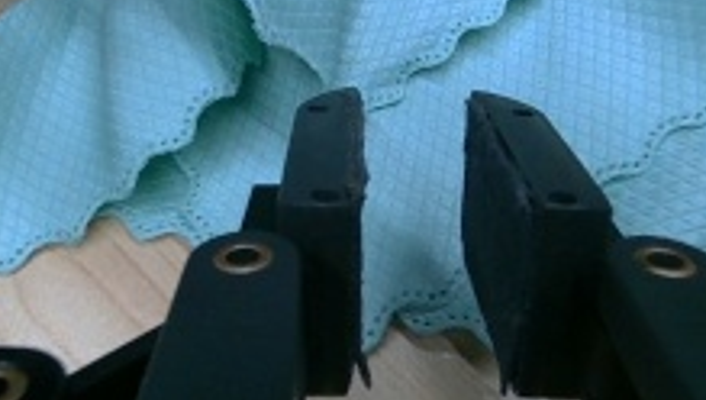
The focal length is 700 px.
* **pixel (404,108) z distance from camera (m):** 0.141
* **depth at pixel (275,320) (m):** 0.064
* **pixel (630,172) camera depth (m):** 0.129
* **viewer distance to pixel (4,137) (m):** 0.146
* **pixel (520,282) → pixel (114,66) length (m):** 0.100
